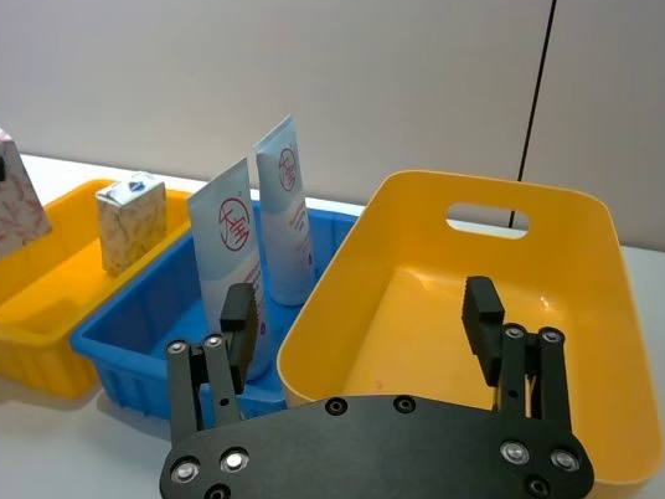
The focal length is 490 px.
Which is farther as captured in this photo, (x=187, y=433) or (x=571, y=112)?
(x=571, y=112)

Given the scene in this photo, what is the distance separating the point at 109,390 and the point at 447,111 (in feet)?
1.49

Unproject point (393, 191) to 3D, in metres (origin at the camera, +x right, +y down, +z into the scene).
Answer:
(0.059, -0.055, 0.465)

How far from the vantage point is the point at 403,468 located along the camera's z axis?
0.355 feet

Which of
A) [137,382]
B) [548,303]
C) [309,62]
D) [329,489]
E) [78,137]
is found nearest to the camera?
[329,489]

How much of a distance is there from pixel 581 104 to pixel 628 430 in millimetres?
404

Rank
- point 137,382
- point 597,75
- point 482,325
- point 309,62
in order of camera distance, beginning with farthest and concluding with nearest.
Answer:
point 309,62
point 597,75
point 137,382
point 482,325

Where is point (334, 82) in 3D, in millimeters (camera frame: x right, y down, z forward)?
(2, -206, 595)

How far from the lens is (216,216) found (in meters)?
0.31

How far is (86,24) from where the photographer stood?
0.66m

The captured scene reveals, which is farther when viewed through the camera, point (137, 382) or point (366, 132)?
point (366, 132)

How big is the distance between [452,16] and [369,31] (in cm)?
9.4

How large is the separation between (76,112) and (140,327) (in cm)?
49.7

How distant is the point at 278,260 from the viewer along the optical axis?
0.43m

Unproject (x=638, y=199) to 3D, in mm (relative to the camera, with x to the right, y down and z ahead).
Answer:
(359, -59, 560)

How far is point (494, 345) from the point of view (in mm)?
155

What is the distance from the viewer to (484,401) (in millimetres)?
374

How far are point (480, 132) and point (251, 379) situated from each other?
391 millimetres

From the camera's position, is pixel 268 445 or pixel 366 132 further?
pixel 366 132

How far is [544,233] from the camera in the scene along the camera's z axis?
1.352ft

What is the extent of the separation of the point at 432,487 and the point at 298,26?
1.866 ft

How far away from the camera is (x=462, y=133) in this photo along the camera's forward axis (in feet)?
1.91

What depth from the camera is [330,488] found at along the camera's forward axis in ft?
0.35
